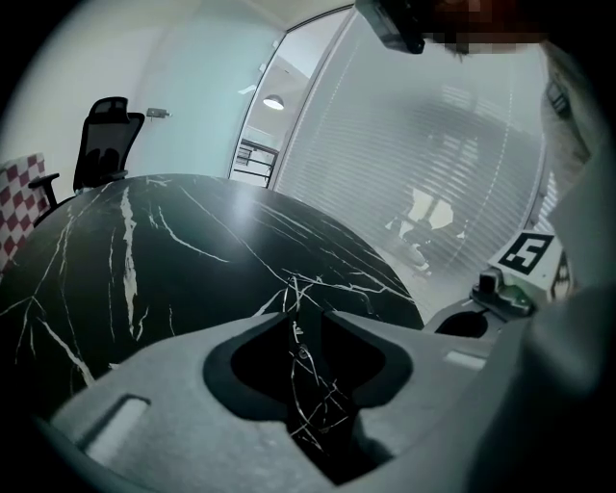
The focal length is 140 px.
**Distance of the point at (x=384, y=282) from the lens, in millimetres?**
274 millimetres.

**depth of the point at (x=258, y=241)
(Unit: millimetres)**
229 millimetres.

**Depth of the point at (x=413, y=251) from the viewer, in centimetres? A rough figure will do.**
45 centimetres.

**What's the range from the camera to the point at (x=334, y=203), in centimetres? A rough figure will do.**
63 centimetres.

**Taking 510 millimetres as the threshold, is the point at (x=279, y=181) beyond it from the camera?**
Yes.

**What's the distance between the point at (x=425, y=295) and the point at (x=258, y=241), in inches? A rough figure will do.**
23 inches.

